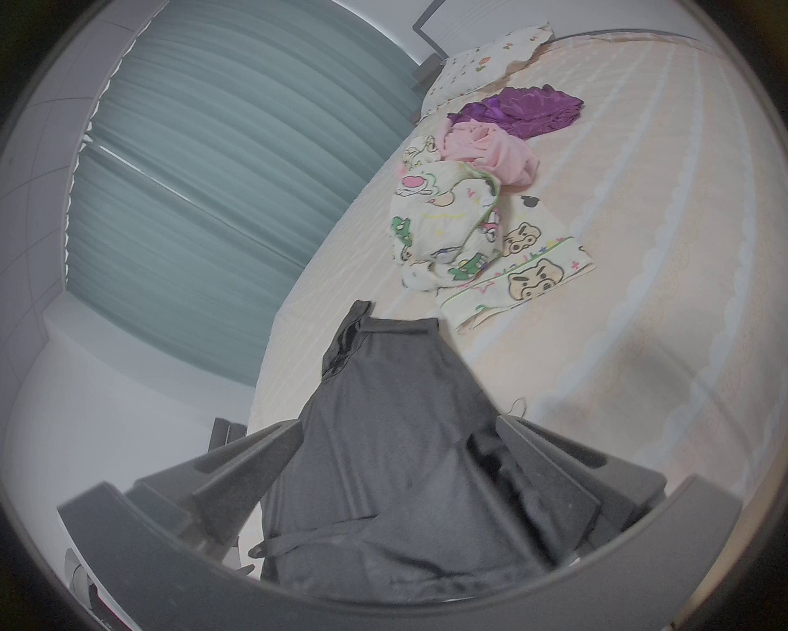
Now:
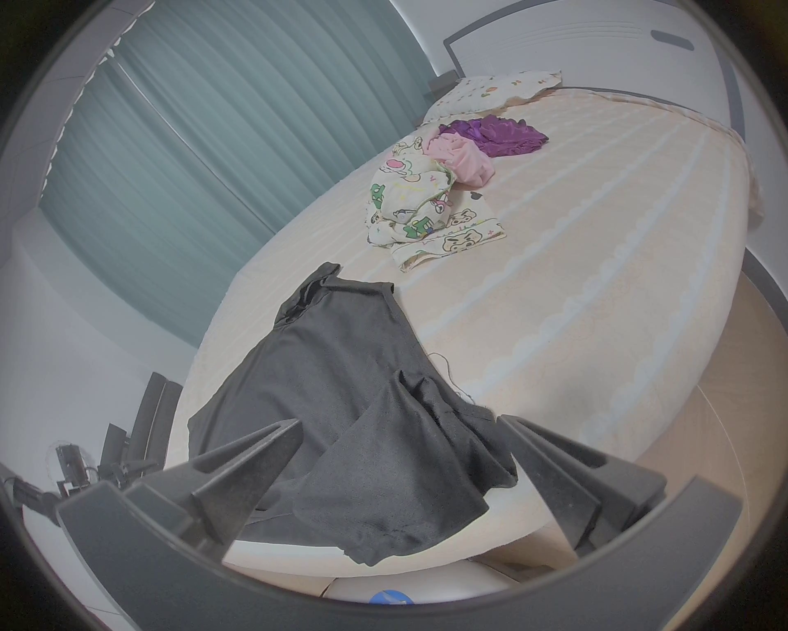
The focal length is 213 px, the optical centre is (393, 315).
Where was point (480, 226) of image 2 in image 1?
[554, 252]
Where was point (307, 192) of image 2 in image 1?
[324, 220]
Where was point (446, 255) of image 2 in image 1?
[517, 305]
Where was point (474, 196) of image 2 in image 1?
[528, 202]
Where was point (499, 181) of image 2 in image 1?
[551, 173]
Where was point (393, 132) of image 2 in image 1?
[393, 135]
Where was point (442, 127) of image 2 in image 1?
[453, 117]
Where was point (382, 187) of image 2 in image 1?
[407, 222]
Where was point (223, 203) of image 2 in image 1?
[247, 249]
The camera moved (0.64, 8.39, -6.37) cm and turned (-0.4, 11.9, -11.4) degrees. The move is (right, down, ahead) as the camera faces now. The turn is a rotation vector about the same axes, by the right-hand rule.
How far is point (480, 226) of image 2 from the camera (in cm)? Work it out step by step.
Match in image 1: (554, 252)
Lens distortion: too large to triangulate
Depth by eye ≈ 25.2 cm
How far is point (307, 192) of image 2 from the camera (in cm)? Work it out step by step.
Match in image 1: (324, 220)
Lens distortion: too large to triangulate
Depth by eye ≈ 134.5 cm
